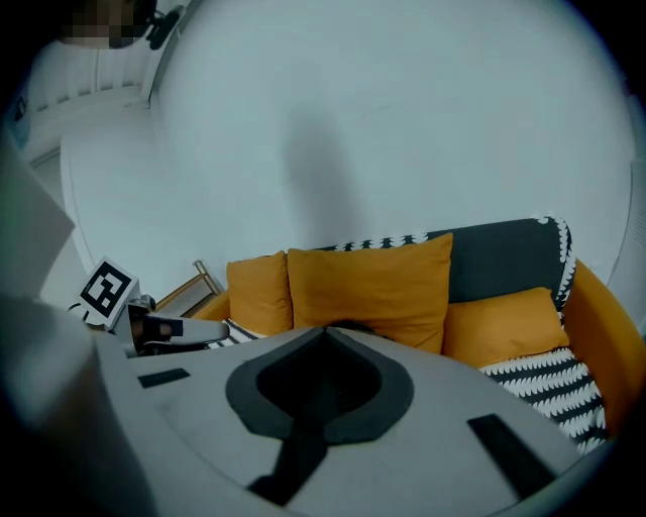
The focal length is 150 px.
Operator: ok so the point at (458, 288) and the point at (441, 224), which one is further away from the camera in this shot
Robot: the point at (441, 224)
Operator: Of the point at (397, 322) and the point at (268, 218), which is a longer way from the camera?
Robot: the point at (268, 218)
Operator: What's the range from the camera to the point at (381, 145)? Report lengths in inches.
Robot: approx. 13.9in
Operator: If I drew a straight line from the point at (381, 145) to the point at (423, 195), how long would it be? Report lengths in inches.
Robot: approx. 7.0in
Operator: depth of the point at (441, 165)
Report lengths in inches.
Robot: approx. 11.8in
